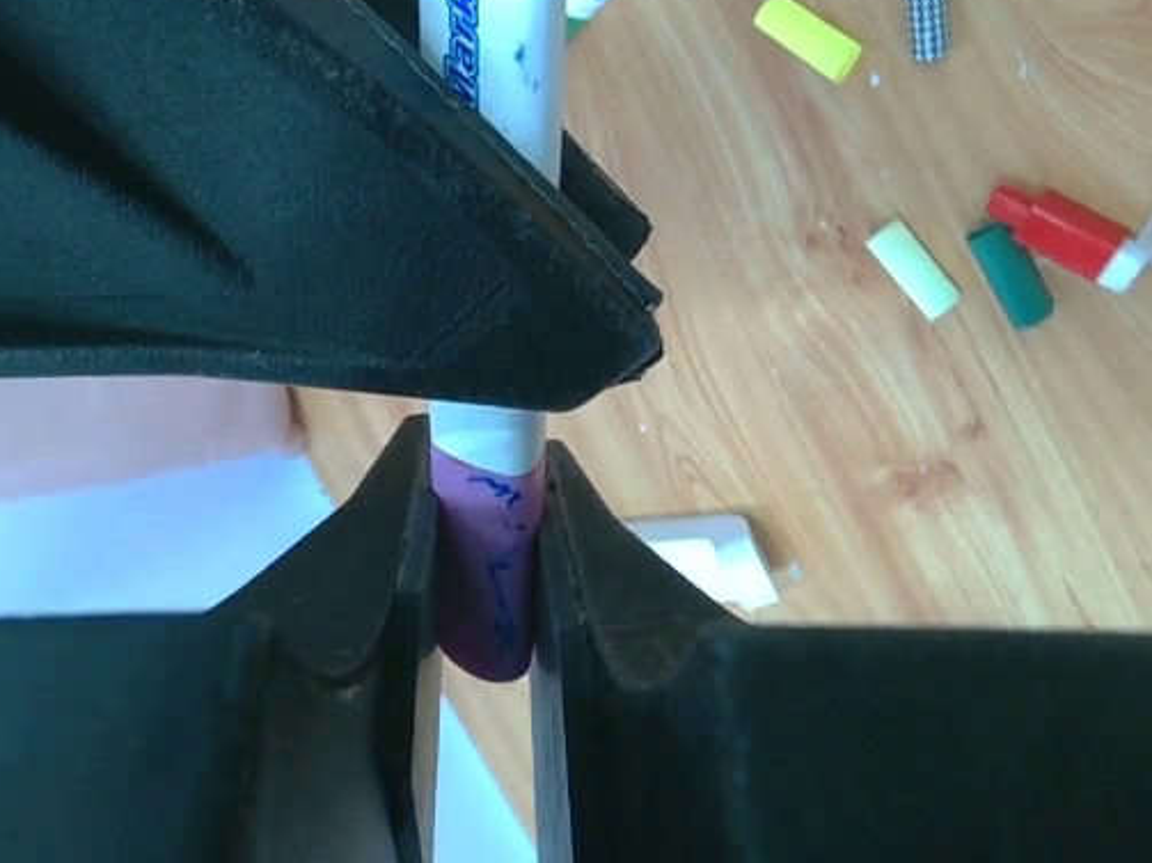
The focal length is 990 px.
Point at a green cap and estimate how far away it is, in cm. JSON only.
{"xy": [1006, 262], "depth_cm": 27.4}
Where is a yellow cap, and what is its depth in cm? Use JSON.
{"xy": [795, 28], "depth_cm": 28.4}
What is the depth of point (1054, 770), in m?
0.03
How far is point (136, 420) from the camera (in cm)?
55.5
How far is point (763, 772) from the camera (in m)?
0.03
